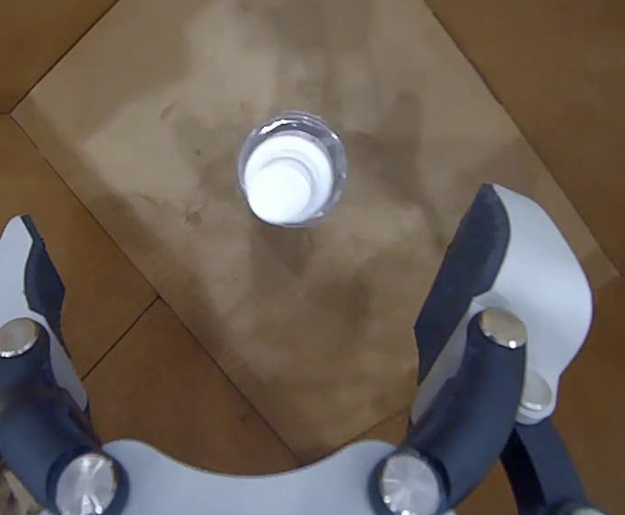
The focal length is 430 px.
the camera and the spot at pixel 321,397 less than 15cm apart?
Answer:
no
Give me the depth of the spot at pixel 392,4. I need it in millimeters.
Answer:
Somewhere near 209mm.
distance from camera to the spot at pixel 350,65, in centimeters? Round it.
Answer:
It's roughly 22cm from the lens.
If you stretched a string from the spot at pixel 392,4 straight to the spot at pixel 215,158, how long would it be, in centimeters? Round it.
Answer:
My estimate is 13cm.
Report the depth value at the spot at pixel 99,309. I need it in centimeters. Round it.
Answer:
It's roughly 22cm from the lens.
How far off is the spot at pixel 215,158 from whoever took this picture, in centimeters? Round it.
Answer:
Somewhere near 24cm.
